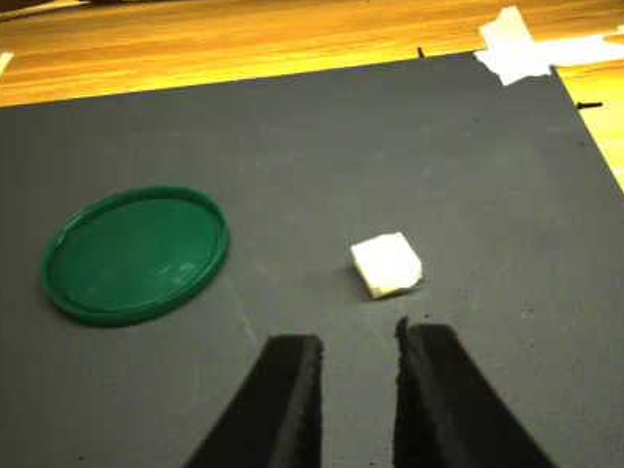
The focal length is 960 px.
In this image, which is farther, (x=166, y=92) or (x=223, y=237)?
(x=166, y=92)

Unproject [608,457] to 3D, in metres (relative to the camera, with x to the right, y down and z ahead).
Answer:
(0.091, 0.068, 0.288)

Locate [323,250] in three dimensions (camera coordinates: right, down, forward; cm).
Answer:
(0.4, 0.7, 37.9)

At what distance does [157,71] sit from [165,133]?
68mm

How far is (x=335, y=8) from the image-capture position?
21.55 inches

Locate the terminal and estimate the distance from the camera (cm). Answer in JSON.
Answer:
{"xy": [384, 264], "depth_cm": 35.3}

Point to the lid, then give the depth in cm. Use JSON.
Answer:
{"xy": [138, 255], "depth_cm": 38.8}

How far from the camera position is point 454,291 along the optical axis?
1.152 ft

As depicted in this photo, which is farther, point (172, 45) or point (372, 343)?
point (172, 45)

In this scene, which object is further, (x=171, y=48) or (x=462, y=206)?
(x=171, y=48)

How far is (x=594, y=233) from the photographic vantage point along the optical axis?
0.36m

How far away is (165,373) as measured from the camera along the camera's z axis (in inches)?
13.40

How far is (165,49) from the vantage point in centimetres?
53.2

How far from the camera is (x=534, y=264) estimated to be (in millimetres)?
356

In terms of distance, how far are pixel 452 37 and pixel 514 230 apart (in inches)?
6.52

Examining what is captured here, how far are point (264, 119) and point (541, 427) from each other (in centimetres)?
21.7

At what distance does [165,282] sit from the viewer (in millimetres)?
373

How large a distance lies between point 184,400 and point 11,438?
58 millimetres

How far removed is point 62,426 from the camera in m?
0.33
